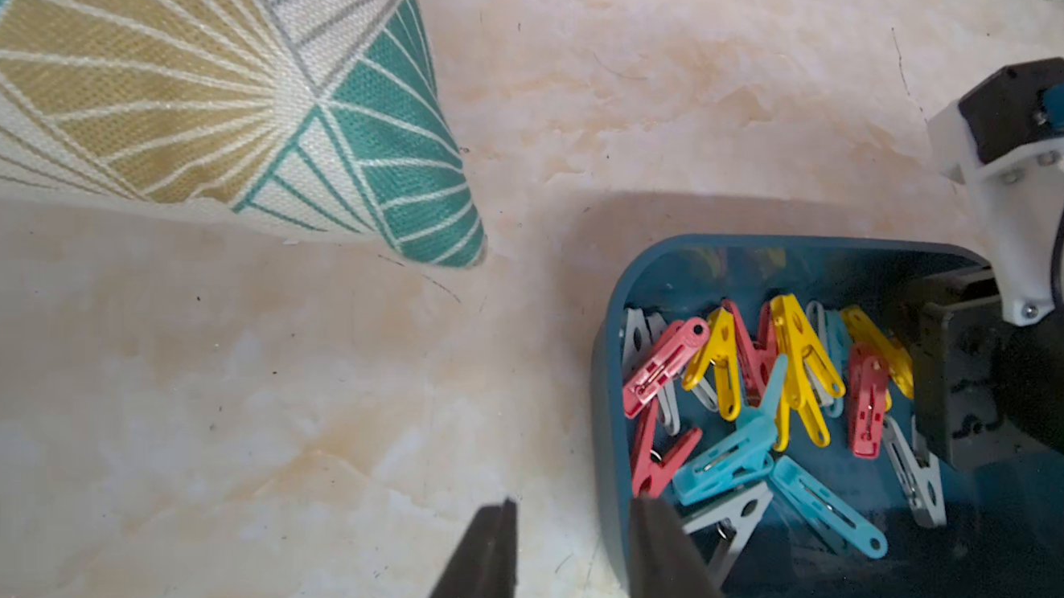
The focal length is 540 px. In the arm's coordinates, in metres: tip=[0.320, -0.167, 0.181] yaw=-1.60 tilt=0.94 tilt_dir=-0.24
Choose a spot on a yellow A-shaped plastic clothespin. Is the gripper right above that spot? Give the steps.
Yellow A-shaped plastic clothespin: pixel (719, 354)
Going straight down, the gripper lands at: (465, 510)
Gap right in the image ≈ 0.124 m
Gap up in the image ≈ 0.069 m
Image right, in the arm's axes = (cos(yaw), sin(yaw)) = (cos(-1.60), sin(-1.60)) = (-0.029, -1.000)
Image up, in the arm's axes = (-sin(yaw), cos(yaw)) = (1.000, -0.029)
Move = gap right · image right + gap up · image up = 0.124 · (-0.029, -1.000) + 0.069 · (1.000, -0.029) = (0.065, -0.126) m
New position = tip + move = (0.320, -0.167) + (0.065, -0.126) = (0.385, -0.293) m
Length of the move = √(0.065² + (-0.126)²) = 0.142 m
Lined up (within 0.02 m)? 0.142 ≥ 0.02, so no
